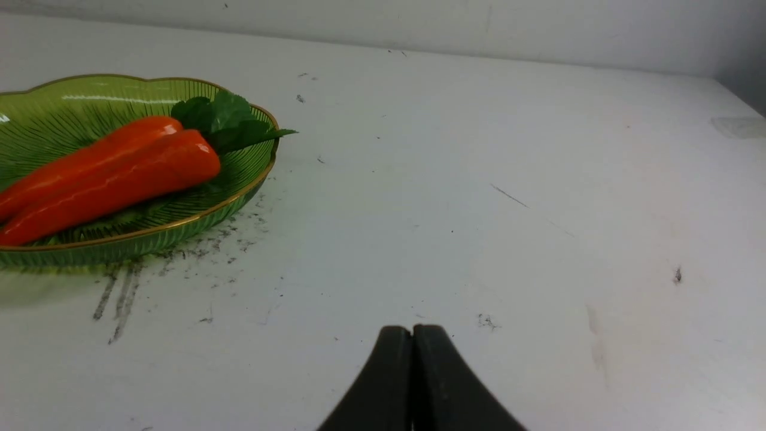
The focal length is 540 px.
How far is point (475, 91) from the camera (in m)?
0.629
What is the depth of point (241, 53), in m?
0.678
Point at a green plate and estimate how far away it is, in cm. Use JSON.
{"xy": [57, 115], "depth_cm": 45.1}
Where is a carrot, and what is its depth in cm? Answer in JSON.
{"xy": [176, 163], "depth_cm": 35.9}
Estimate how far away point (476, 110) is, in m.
0.583
